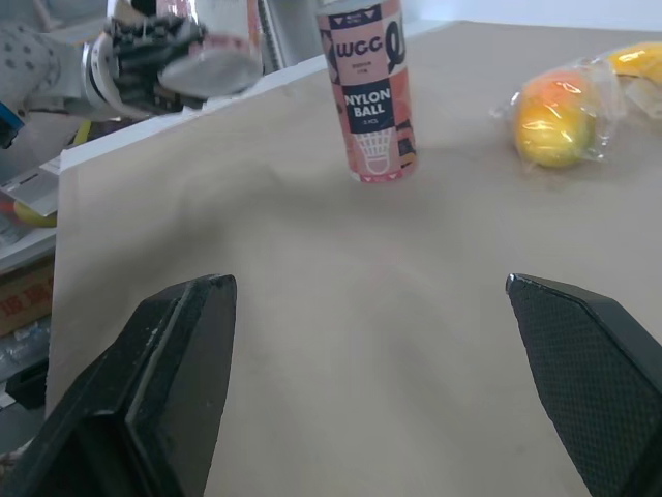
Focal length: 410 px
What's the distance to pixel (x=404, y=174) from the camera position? 377 mm
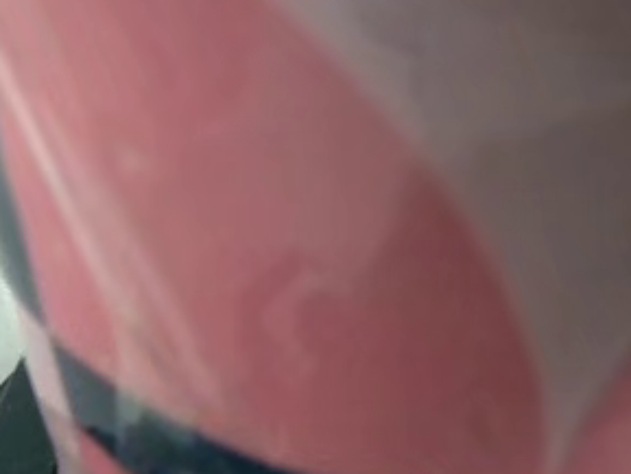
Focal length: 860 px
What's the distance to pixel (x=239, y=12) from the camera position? 47 mm
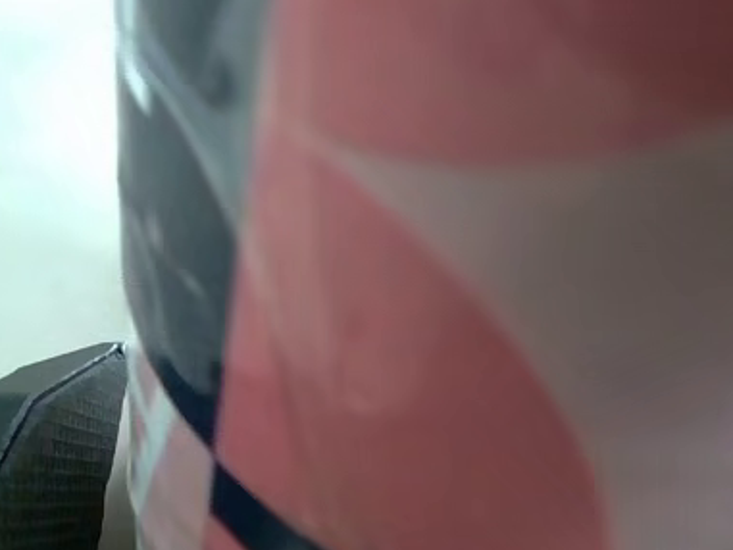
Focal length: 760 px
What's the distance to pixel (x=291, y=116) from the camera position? 51 mm
